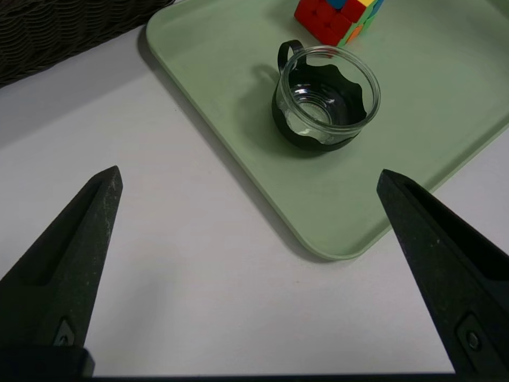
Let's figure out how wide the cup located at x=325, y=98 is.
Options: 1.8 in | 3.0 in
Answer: 3.0 in
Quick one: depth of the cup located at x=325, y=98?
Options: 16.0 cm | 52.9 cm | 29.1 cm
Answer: 29.1 cm
